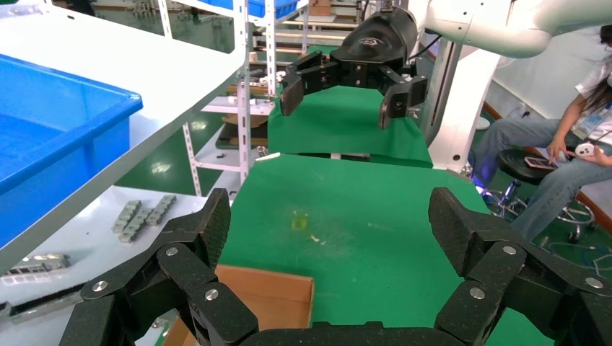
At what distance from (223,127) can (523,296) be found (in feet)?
6.748

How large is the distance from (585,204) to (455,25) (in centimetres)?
237.6

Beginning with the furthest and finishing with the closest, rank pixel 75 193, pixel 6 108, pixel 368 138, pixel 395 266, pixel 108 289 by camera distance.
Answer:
pixel 368 138 > pixel 395 266 > pixel 6 108 > pixel 75 193 > pixel 108 289

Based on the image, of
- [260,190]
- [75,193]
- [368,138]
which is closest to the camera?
[75,193]

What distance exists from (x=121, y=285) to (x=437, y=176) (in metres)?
0.889

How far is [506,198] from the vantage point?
6.437 ft

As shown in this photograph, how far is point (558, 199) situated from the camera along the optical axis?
160.5 centimetres

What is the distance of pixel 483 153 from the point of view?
2.142 metres

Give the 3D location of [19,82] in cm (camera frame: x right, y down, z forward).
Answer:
(-32.2, -10.6, 34.9)

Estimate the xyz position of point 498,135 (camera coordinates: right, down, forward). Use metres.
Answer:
(1.240, -0.271, 2.021)

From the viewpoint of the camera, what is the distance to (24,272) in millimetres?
661

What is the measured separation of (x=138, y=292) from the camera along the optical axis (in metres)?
0.095

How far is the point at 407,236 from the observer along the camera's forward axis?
2.196 ft

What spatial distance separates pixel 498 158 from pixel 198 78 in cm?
182.4

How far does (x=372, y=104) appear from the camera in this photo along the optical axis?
1.324 meters

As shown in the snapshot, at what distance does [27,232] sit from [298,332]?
297 millimetres

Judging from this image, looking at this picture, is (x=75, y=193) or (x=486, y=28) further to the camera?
(x=486, y=28)

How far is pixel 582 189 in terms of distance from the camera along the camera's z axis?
2202 millimetres

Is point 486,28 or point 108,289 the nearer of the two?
point 108,289

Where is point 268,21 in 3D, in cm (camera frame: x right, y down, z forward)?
(-15.2, -62.3, 124.9)

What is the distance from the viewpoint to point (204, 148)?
5.963 ft

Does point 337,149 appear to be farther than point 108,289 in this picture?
Yes

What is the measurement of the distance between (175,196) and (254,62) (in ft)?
5.336
